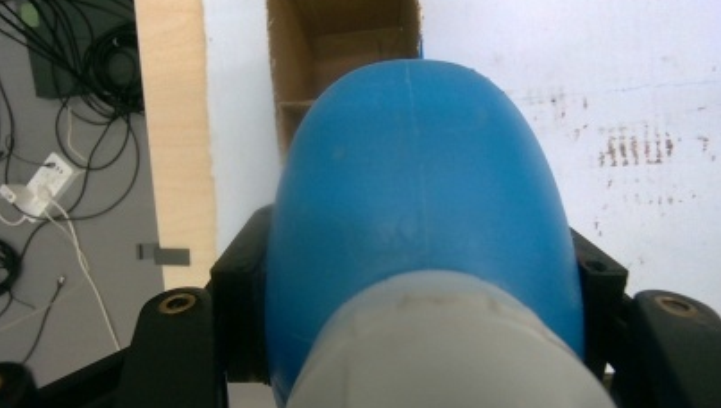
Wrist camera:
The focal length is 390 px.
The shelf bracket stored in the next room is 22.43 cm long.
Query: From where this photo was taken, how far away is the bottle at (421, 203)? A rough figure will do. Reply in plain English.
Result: Around 7 centimetres.
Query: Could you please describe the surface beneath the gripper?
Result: It is a white tabletop with marks on it and a light wooden edge.
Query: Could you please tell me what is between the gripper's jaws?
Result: A rounded blue and white object
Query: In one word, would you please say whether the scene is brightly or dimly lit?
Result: Bright
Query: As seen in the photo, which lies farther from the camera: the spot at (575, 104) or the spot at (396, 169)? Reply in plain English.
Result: The spot at (575, 104) is further away.
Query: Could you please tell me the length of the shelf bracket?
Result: 22.43 cm
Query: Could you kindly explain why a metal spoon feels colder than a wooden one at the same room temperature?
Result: Metal conducts heat away from your hand faster than wood does.
